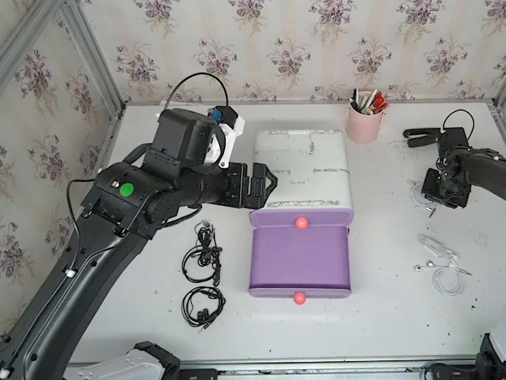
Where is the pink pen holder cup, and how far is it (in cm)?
(365, 111), 104.4 cm
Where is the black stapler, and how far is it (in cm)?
(415, 137), 111.8 cm
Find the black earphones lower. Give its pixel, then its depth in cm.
(199, 305), 85.1 cm
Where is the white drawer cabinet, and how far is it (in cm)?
(310, 168), 79.5 cm
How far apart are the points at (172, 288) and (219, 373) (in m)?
0.199
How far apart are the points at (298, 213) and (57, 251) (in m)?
0.626
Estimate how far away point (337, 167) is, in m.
0.801
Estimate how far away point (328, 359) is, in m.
0.798
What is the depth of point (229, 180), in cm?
58.8
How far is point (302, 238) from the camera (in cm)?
85.8
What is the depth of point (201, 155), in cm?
51.2
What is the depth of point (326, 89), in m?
1.245
